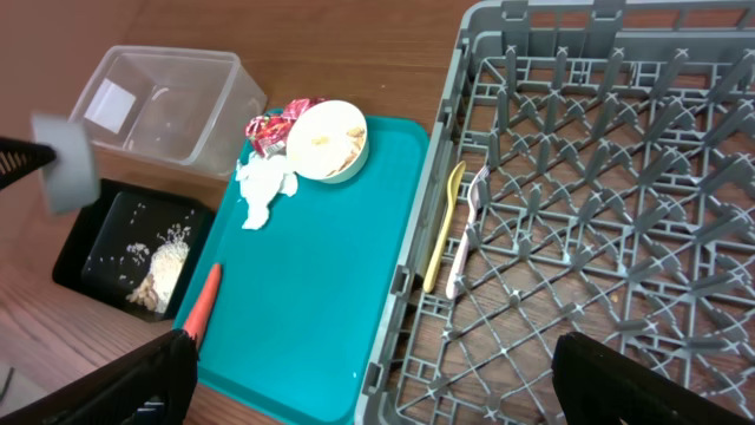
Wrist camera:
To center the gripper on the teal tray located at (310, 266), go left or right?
left
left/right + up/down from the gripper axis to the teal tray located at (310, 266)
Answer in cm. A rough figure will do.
9 centimeters to the left / 21 centimeters down
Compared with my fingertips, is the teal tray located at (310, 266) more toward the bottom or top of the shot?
top
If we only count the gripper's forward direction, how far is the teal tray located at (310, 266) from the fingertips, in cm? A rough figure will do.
37 centimeters
